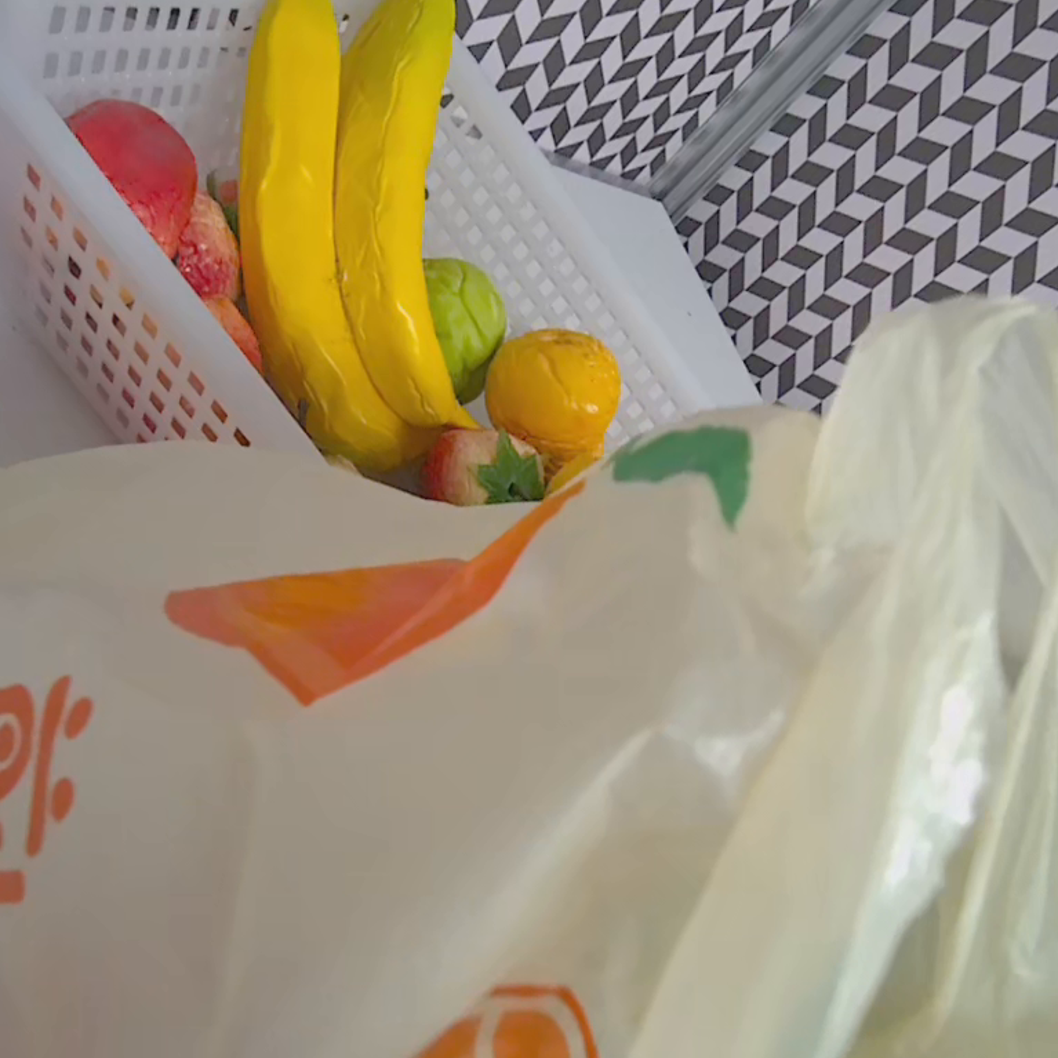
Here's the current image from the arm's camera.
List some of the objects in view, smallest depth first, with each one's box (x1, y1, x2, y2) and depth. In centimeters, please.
- red apple: [68, 99, 199, 257]; 32.4 cm
- orange fruit: [486, 330, 622, 463]; 44.0 cm

